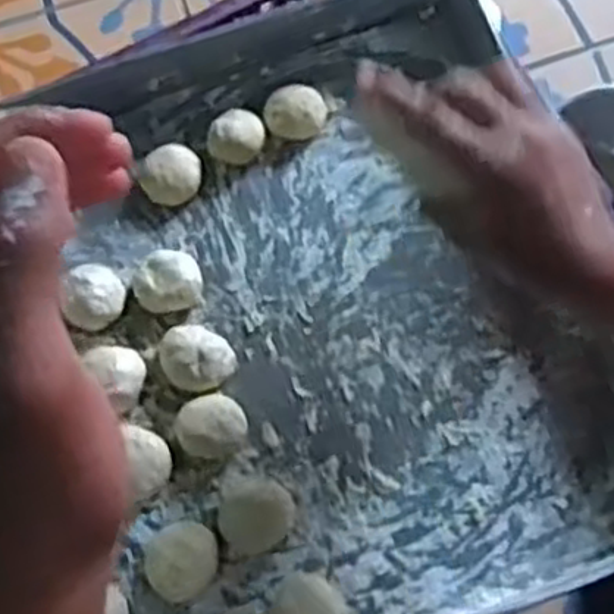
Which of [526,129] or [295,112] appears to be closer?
[526,129]

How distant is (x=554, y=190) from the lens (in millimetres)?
508

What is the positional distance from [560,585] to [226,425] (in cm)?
24.4

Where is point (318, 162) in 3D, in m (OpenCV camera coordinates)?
(0.008, -0.110, 0.719)

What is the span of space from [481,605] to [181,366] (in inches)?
10.11

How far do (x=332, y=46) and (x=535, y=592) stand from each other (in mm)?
432

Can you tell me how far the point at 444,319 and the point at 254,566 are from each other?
8.61 inches

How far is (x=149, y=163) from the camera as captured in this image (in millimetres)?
696

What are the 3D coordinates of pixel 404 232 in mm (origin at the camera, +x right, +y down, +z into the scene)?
(72, -55, 699)

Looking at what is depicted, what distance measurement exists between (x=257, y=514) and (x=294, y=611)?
6.8cm

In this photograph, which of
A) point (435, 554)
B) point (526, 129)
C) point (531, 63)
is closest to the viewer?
point (526, 129)

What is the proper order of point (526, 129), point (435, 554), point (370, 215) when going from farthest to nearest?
1. point (370, 215)
2. point (435, 554)
3. point (526, 129)

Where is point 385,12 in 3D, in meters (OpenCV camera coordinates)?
(0.061, -0.231, 0.740)

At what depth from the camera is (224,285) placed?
69.3 centimetres

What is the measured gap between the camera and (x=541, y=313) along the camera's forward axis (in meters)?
0.677

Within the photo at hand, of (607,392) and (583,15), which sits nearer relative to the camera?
(607,392)

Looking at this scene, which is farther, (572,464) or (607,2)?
(607,2)

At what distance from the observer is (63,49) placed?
3.470 feet

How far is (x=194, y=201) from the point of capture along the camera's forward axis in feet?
2.334

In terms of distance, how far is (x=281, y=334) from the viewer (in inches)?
26.86

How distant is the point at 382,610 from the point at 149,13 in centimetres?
73.7

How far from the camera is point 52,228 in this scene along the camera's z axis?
229 millimetres

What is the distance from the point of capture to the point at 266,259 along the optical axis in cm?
69.9
